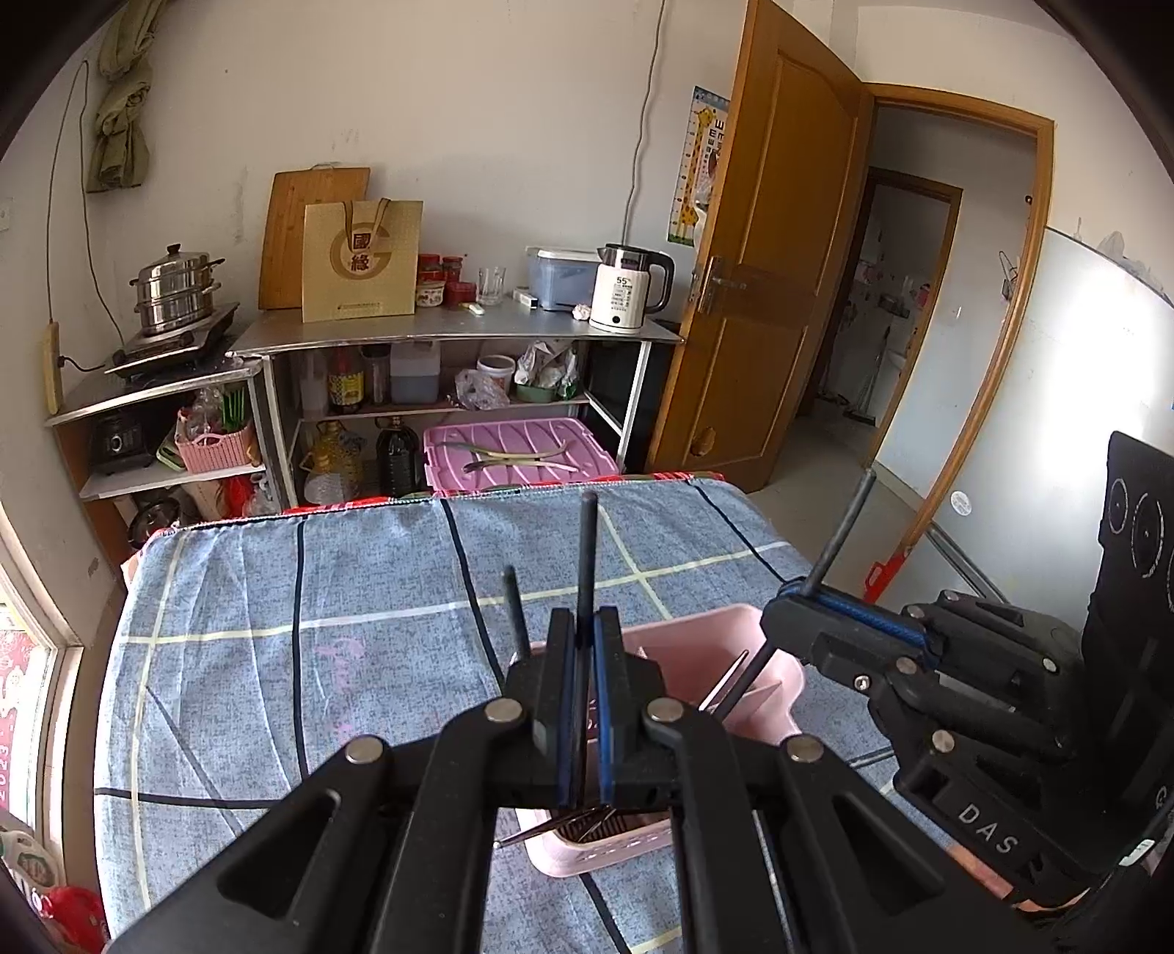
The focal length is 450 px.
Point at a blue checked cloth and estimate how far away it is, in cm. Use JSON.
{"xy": [271, 641], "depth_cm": 30.3}
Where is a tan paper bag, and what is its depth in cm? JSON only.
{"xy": [360, 249], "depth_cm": 89.9}
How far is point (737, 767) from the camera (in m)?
0.062
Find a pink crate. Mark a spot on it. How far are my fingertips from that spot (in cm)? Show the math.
Where the fingertips would meet: pixel (579, 622), depth ~ 13.1 cm
Pink crate: pixel (446, 475), depth ~ 118.3 cm
Forward = object depth - fingertip depth = 118.3 - 13.1 = 105.2 cm
Right of the fingertips ~ -36.1 cm
Down from the fingertips ~ -11.4 cm
Total distance = sqrt(forward**2 + right**2 + down**2) = sqrt(105.2**2 + (-36.1)**2 + (-11.4)**2) = 111.8 cm
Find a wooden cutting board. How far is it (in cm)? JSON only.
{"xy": [295, 190], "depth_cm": 86.9}
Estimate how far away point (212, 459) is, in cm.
83.8
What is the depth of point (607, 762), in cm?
6.9
